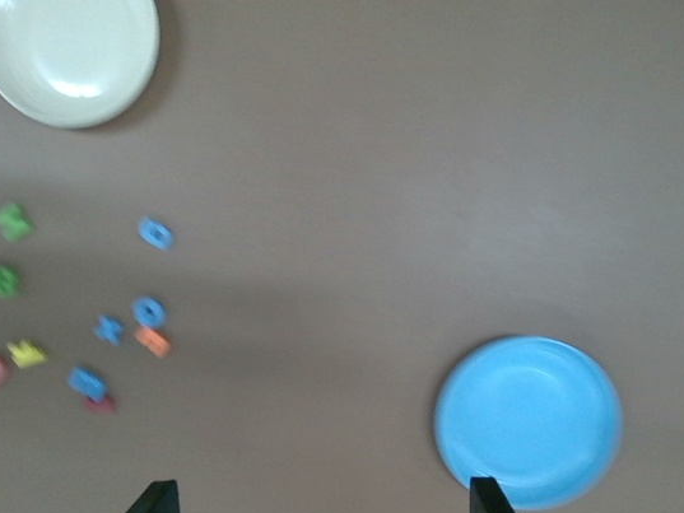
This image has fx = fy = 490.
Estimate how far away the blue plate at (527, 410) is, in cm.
54.3
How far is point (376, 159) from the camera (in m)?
0.543
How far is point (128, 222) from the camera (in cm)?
56.0
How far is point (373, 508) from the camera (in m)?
0.585
